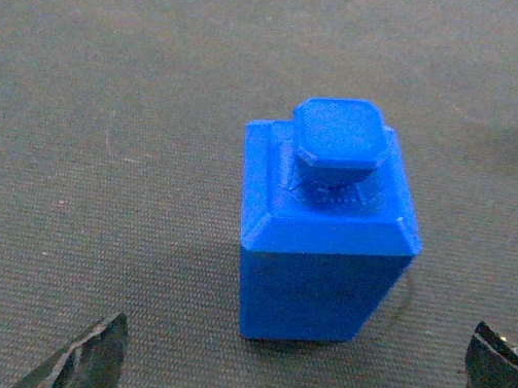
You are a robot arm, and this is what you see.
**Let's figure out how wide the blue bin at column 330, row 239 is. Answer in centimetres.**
The real-world width of the blue bin at column 330, row 239 is close to 4.5 centimetres.

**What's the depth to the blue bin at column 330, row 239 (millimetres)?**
In camera coordinates, the blue bin at column 330, row 239 has a depth of 105 millimetres.

